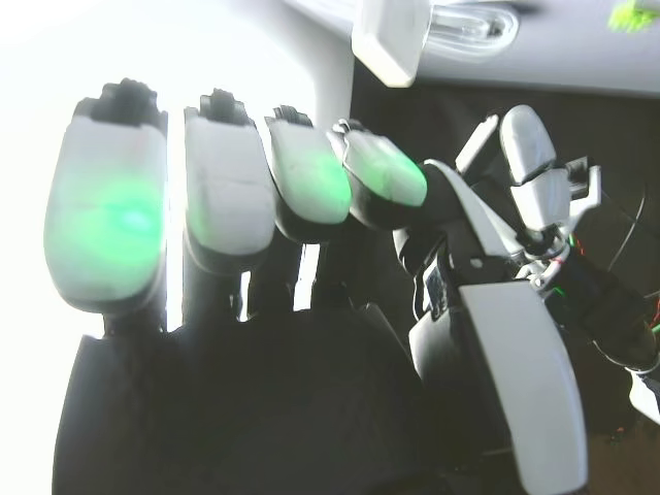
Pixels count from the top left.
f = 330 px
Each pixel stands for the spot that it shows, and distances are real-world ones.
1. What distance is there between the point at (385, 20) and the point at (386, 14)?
0.4 cm
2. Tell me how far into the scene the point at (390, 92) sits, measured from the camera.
82.7 cm
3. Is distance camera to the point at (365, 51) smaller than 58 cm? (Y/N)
Y
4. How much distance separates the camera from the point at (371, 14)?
25.3 cm
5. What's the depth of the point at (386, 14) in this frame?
25.4 cm
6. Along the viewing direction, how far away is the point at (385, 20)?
25.4 cm
